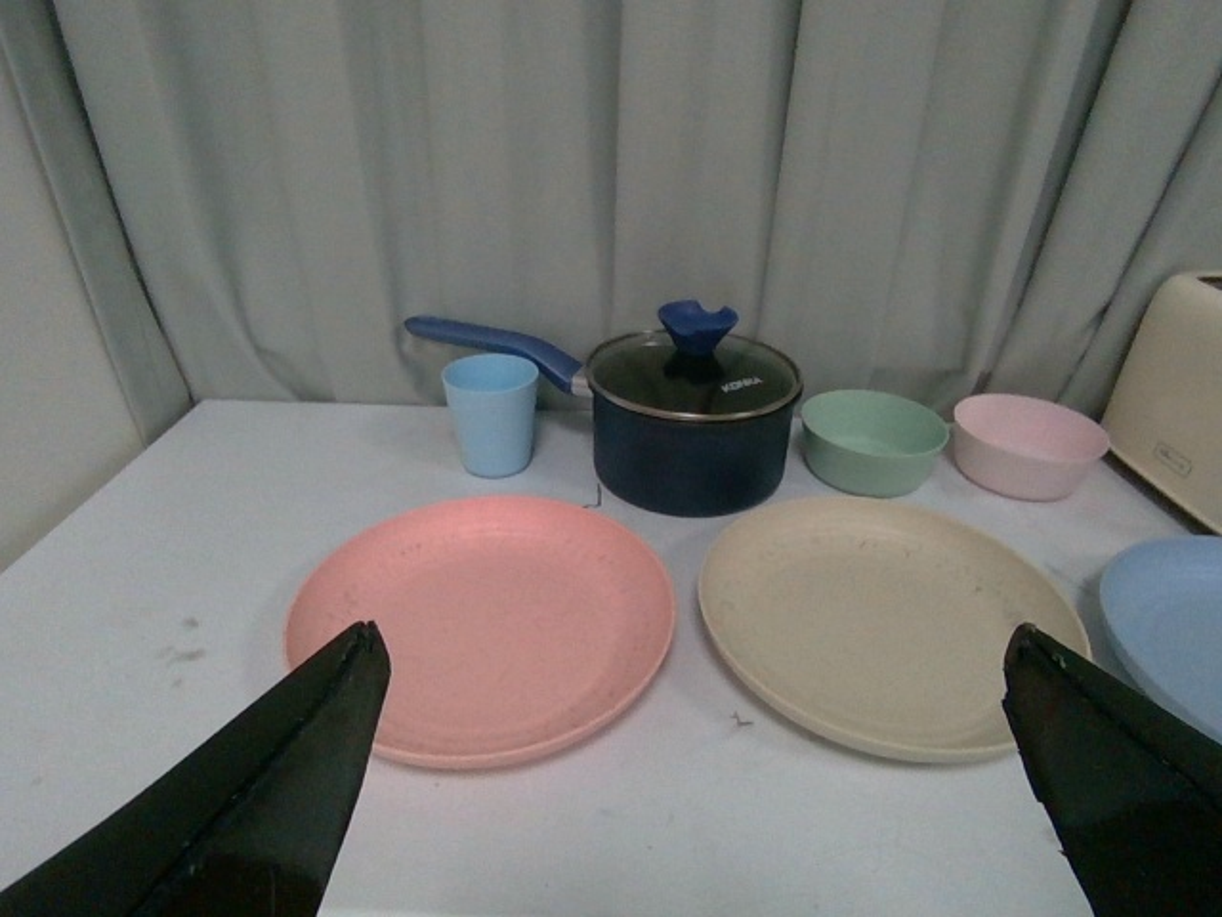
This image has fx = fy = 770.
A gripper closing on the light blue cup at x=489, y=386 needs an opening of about 64 millimetres.
